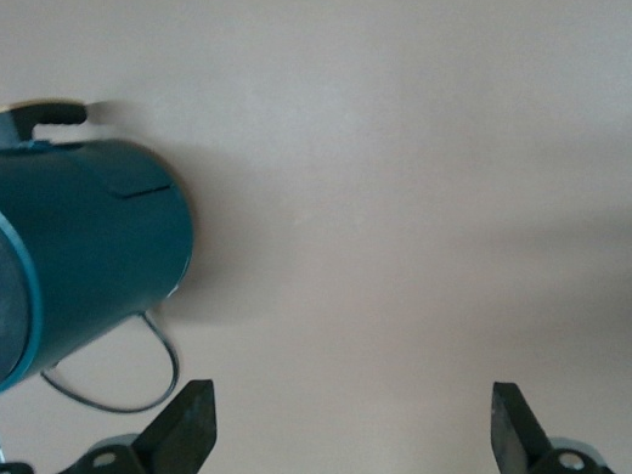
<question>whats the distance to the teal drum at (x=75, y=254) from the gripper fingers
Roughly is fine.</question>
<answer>~37 cm</answer>
